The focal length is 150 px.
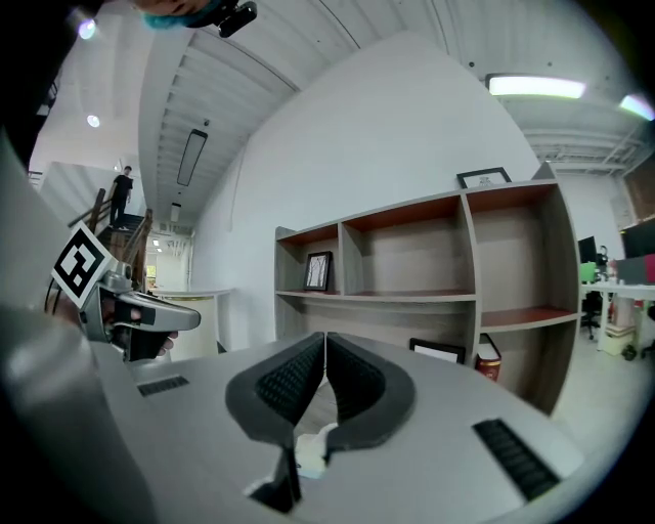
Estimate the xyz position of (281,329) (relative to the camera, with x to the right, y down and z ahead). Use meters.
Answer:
(-0.188, 0.282, 0.578)

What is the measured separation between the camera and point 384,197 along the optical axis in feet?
1.588

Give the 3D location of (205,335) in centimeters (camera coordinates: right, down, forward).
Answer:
(-67.6, 41.7, 66.3)

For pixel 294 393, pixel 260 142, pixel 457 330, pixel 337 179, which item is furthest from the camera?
pixel 260 142

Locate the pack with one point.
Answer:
[306, 450]

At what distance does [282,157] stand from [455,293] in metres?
1.165

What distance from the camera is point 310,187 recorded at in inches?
27.91

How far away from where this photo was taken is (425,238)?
401mm

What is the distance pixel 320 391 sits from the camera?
1.401 ft

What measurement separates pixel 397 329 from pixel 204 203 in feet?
13.858

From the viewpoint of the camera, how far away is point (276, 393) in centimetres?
5.4

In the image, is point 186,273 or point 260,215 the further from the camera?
point 186,273

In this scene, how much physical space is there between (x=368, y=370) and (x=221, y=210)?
2.269 meters

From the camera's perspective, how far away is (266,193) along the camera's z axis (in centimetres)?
97.8

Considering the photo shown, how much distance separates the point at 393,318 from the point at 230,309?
1.339 m

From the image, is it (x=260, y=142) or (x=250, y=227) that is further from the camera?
(x=260, y=142)

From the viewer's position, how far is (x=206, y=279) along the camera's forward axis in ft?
6.208

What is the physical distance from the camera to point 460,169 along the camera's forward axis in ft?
1.110
